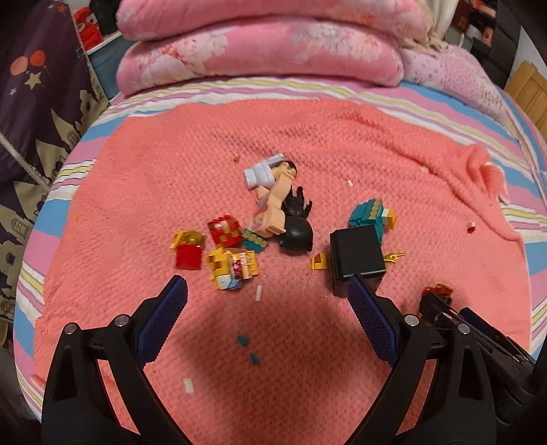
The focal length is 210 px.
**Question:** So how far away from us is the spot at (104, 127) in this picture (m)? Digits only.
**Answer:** 0.346

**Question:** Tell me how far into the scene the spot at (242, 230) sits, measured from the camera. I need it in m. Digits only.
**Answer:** 0.202

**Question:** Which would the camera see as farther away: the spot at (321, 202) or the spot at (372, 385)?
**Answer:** spot at (321, 202)

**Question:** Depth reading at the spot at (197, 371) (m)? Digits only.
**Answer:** 0.153

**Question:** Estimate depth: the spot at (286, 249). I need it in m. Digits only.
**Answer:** 0.190

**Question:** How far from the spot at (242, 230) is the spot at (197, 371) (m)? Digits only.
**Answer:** 0.147

